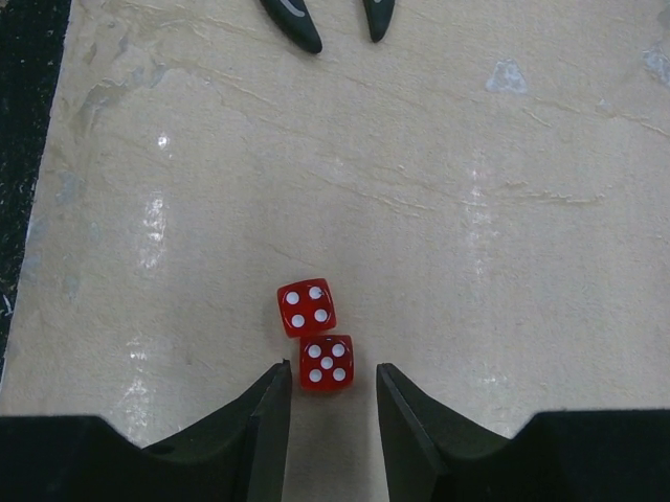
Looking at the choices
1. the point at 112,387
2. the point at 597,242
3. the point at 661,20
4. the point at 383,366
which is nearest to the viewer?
the point at 383,366

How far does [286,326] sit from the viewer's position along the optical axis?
148mm

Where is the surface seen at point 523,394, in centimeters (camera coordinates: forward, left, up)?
(16.4, -6.9, -5.3)

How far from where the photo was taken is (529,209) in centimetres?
17.8

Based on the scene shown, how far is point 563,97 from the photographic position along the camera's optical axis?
0.189 meters

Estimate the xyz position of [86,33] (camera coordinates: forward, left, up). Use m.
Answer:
(0.182, 0.099, 0.087)

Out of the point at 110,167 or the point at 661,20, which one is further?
the point at 661,20

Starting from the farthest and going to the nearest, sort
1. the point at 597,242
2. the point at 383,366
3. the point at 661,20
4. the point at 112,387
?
the point at 661,20, the point at 597,242, the point at 112,387, the point at 383,366

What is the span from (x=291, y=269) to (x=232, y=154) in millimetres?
50

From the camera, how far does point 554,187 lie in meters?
0.181

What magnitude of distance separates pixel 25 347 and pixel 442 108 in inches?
7.05

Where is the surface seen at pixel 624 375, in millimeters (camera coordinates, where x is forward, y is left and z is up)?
(168, -109, -47)

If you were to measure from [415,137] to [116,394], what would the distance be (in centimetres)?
14.6

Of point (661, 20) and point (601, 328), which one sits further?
point (661, 20)

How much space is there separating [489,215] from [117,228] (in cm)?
14.1

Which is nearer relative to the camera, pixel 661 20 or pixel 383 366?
pixel 383 366

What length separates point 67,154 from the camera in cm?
17.2

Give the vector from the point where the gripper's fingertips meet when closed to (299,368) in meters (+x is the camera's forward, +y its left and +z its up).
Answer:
(0.015, 0.012, -0.004)

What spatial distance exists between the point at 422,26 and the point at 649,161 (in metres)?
0.110

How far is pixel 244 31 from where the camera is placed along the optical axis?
0.186 meters

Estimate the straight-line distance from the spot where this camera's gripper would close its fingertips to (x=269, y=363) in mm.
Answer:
28

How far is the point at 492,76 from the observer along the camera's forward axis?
18.9 cm

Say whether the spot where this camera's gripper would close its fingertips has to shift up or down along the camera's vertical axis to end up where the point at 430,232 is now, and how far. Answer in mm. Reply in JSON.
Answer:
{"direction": "up", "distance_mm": 45}

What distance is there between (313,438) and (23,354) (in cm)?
10.5

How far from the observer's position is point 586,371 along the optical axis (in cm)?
16.7

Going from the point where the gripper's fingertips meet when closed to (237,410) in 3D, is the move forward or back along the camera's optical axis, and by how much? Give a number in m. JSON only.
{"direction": "back", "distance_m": 0.052}

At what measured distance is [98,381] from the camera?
0.157 meters
